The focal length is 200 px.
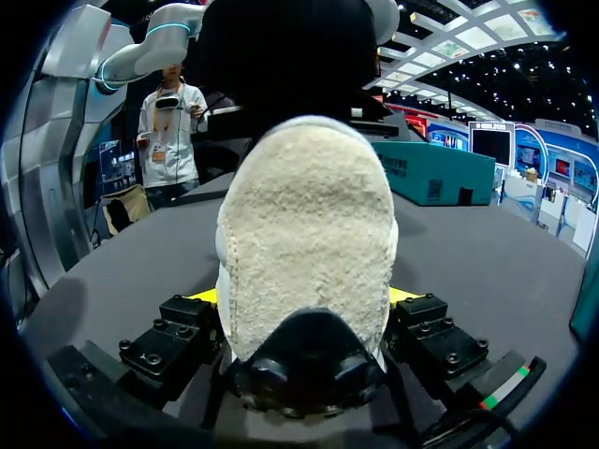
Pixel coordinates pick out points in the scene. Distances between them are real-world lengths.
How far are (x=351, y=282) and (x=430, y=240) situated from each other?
0.244m

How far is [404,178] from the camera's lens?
17.75 inches

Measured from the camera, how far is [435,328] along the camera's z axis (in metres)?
0.055

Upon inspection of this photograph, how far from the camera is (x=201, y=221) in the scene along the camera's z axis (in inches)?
12.62

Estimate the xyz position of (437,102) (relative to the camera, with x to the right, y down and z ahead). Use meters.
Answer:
(4.840, -4.087, 5.123)

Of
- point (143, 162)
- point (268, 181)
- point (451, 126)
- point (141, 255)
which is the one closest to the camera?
point (268, 181)

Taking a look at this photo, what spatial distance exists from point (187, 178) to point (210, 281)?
1.207 metres

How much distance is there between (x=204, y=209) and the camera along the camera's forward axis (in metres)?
0.383

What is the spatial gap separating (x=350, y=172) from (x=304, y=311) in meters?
0.044

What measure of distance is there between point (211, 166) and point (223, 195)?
2.308 meters

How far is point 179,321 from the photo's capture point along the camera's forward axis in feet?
0.205

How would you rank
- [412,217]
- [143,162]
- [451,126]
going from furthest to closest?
[451,126] > [143,162] > [412,217]

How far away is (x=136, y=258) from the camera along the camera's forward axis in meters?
0.190

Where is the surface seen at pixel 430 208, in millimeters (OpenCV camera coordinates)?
(278, -15, 376)

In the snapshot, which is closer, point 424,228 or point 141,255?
point 141,255

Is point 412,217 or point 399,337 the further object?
point 412,217

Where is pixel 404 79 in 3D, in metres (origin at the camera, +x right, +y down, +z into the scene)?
(3.445, -4.624, 4.981)

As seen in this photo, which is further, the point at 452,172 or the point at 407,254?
the point at 452,172

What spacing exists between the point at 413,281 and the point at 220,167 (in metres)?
2.719

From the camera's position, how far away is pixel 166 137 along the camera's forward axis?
38.17 inches

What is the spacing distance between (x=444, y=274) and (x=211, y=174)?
2757 mm

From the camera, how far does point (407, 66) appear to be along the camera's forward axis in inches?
175.00

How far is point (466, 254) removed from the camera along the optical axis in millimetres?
193
